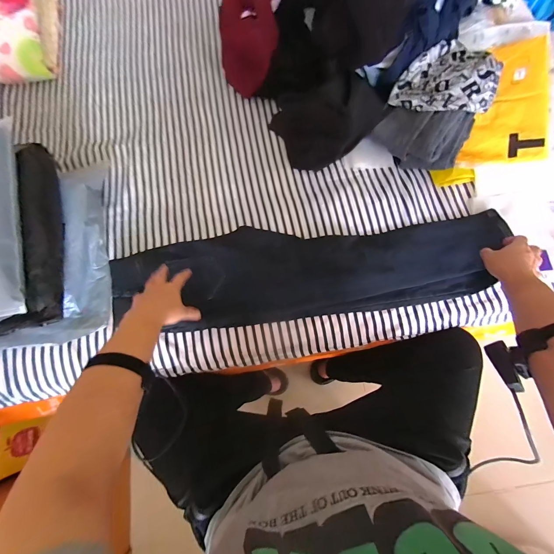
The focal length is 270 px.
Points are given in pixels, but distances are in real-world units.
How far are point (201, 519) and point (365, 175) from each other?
78.7cm

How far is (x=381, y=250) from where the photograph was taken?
64.9cm

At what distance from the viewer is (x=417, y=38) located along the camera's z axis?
0.592 m

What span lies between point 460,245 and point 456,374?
0.292 m

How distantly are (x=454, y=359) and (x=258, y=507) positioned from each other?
0.497m

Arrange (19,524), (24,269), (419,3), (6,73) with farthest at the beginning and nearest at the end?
(6,73)
(419,3)
(24,269)
(19,524)

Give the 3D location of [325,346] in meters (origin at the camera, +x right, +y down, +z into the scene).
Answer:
(0.110, 0.158, 0.602)

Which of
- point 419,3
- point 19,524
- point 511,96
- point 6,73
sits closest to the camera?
point 19,524

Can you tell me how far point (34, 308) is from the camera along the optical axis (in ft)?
1.682

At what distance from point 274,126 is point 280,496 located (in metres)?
0.814

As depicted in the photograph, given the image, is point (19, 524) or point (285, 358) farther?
point (285, 358)

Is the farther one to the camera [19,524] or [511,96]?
[511,96]

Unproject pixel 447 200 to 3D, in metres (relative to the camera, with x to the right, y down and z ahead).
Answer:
(0.436, -0.196, 0.681)

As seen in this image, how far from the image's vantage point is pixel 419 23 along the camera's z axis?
1.893 feet

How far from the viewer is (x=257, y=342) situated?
0.602 m

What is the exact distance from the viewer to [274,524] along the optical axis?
274 millimetres

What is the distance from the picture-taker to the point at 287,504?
11.40 inches

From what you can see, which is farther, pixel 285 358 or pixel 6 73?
pixel 6 73

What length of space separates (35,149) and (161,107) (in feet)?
1.206

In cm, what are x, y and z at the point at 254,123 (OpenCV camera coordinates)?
(-6.5, -44.3, 76.4)

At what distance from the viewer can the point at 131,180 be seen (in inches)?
29.14

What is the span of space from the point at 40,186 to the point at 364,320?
76.2cm

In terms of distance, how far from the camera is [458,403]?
0.545 meters
